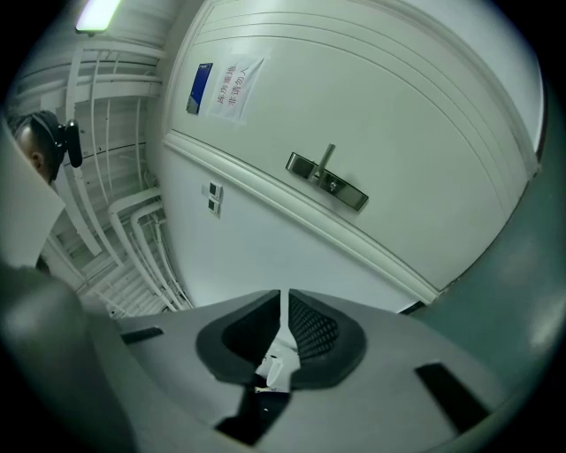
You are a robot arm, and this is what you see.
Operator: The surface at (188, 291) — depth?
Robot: 212.5 cm.
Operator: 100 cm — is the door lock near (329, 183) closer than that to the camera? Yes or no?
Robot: Yes.
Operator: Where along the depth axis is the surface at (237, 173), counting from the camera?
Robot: 57.9 cm.
